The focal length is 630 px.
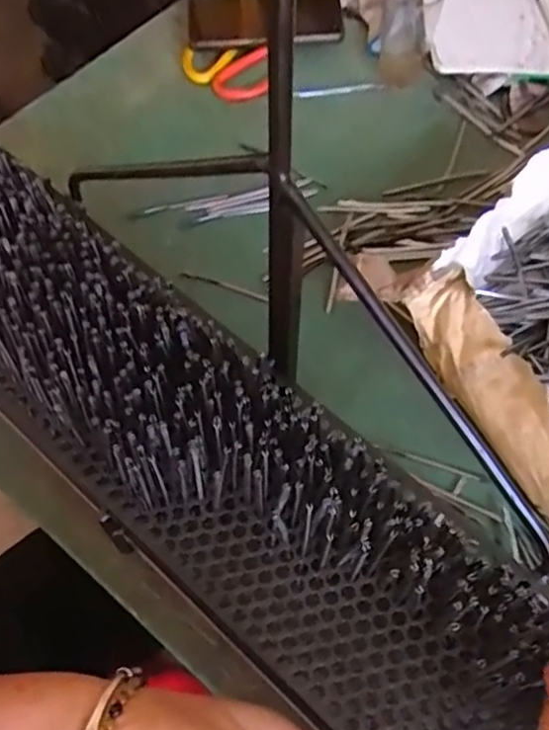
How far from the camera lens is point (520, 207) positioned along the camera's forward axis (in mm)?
556

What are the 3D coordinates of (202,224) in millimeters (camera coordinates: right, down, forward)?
(-68, -127, 621)

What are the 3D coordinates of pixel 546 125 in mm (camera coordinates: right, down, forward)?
(273, -232, 678)

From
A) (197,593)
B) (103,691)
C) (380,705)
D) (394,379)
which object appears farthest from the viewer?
(394,379)

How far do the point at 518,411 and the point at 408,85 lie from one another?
0.416m

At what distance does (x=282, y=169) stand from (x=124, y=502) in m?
0.209

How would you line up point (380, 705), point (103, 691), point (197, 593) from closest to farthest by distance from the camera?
point (103, 691)
point (380, 705)
point (197, 593)

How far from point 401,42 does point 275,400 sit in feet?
1.737

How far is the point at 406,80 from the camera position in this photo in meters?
0.725

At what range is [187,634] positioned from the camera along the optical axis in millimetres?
411

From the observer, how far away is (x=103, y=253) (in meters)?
0.426

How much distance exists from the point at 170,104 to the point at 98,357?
42.7 centimetres

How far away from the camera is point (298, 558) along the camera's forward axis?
35.0cm

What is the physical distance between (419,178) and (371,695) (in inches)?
19.23

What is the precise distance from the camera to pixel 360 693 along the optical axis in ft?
1.010

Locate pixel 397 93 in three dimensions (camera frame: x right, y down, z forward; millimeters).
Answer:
(128, -275, 710)

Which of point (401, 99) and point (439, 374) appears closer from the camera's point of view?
point (439, 374)

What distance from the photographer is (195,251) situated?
62.6 cm

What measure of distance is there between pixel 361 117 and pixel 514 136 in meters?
0.156

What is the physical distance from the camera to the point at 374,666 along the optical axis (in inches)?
12.41

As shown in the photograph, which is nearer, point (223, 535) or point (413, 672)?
point (413, 672)

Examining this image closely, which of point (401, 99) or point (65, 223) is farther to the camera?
point (401, 99)

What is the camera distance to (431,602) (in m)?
0.336
